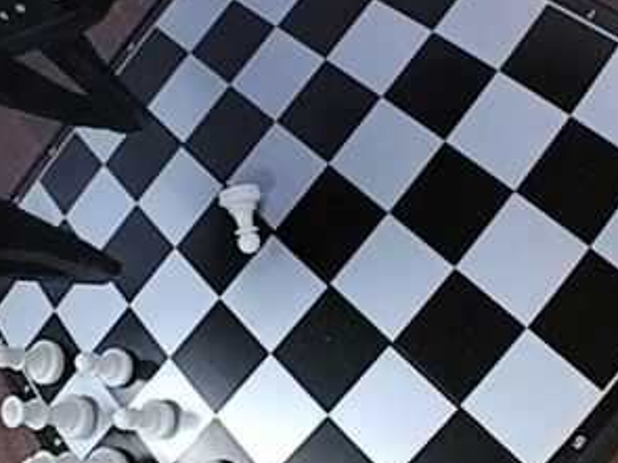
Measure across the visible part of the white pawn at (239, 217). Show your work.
True size ≈ 2.4 cm
Edges: (239, 185), (239, 248)
Size in the image = 248 - 185 = 63 px
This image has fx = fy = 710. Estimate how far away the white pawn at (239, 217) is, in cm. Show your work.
Distance from the camera = focal length · true size / size in the image = 710 · 2.4 / 63 = 27.0 cm
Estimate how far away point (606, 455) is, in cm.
17.6
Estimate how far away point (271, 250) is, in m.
0.260
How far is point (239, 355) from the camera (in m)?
0.251
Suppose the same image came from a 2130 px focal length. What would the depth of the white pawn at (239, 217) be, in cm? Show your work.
Distance from the camera = focal length · true size / size in the image = 2130 · 2.4 / 63 = 81.1 cm
